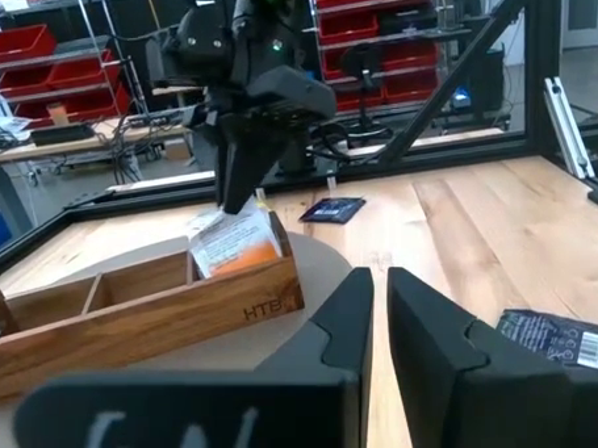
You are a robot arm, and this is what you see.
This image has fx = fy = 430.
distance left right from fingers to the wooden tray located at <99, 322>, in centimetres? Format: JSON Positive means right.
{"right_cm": -18.6}
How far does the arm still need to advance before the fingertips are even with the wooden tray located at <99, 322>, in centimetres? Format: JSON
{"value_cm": 16.4}
